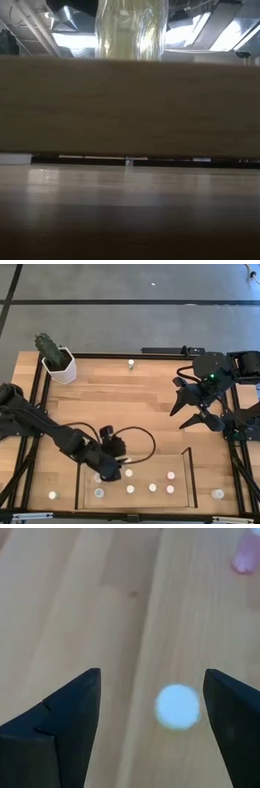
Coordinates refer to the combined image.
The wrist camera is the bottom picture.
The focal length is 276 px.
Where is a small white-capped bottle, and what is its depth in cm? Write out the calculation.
Pixel: (177, 706)
Edge pixels: (154, 707), (199, 707)
Size in the image = 199 - 154 = 45 px
True size: about 2.7 cm
Distance from the camera = focal length * true size / size in the image = 276 * 2.7 / 45 = 16.6 cm
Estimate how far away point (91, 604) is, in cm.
32.1
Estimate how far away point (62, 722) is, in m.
0.065
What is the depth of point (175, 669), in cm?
24.2
